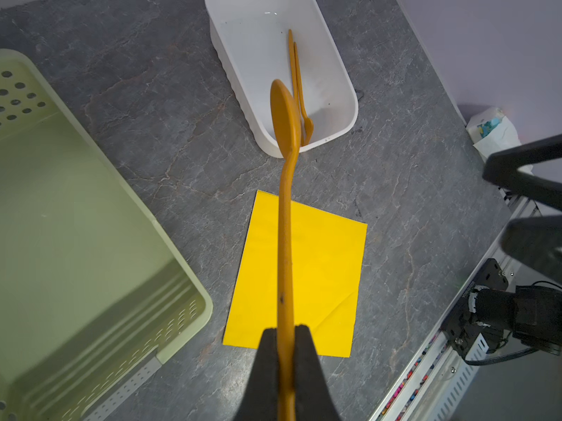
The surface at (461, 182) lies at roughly 0.51 meters from the camera.
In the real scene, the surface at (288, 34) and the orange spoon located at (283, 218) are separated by 0.41 meters, point to point.
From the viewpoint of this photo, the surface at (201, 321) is 0.24 meters away.
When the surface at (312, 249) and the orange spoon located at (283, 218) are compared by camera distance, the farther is the surface at (312, 249).
